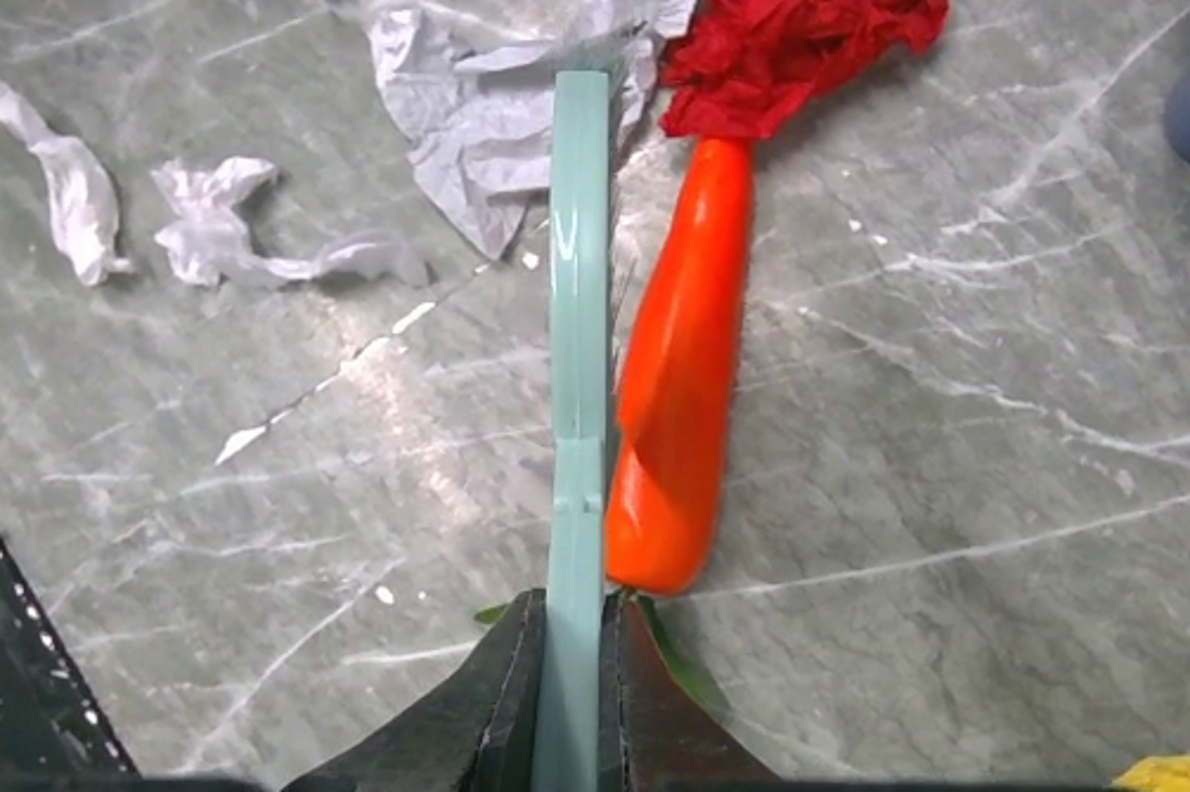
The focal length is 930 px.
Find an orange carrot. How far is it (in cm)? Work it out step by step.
Position in the image: (682, 348)
Opposite edges: (651, 589), (706, 141)
Size in pixels = √((706 − 651)² + (589 − 141)²) = 451 px
True size ≈ 15.7 cm
Depth = focal length × true size / size in pixels = 930 × 15.7 / 451 = 32.4 cm
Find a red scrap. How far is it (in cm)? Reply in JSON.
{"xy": [793, 24], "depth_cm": 31.1}
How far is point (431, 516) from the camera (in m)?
0.364
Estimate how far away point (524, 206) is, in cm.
35.5
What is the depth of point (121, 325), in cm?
38.5
